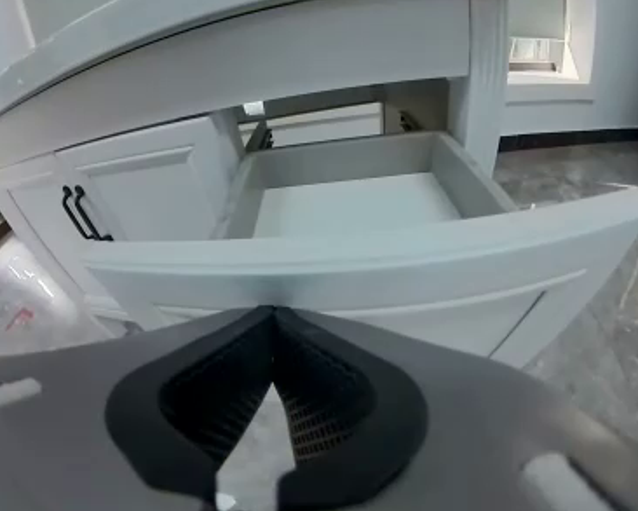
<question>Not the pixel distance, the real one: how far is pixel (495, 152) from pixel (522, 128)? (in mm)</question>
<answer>1421</answer>
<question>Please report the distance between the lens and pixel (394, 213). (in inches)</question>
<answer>11.9</answer>
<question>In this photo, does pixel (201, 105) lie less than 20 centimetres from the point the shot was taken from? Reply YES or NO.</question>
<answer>NO</answer>
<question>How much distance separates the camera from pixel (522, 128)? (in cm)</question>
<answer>121.2</answer>
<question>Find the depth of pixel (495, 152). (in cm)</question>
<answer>29.2</answer>
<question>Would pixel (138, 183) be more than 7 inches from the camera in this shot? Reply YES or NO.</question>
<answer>YES</answer>
